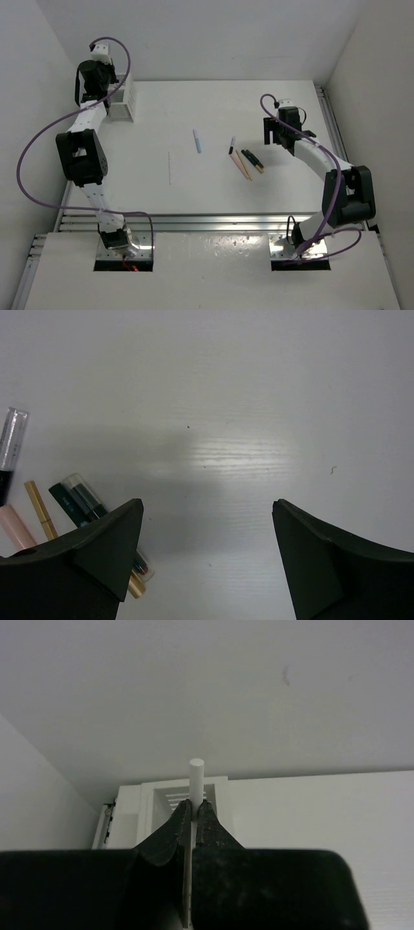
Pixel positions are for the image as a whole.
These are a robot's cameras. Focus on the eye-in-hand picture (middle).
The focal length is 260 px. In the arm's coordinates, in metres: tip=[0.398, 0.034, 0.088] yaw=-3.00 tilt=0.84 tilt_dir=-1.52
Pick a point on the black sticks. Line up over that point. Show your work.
Black sticks: pixel (80, 498)
Where the gripper would land: (197, 488)
Offset right in the image ≈ -0.106 m
Offset up in the image ≈ -0.006 m
Image right, in the arm's axes = (cos(yaw), sin(yaw)) = (cos(-3.00), sin(-3.00)) = (-0.990, -0.141)
Image up, in the arm's axes = (-sin(yaw), cos(yaw)) = (0.141, -0.990)
Move = offset right · image right + offset up · image up = -0.106 · (-0.990, -0.141) + (-0.006) · (0.141, -0.990) = (0.104, 0.021) m
New position = tip + move = (0.398, 0.034) + (0.104, 0.021) = (0.502, 0.055) m
Distance to move = √(0.104² + 0.021²) = 0.106 m
Lined up to begin with (within 0.02 m)? 0.106 ≥ 0.02, so no
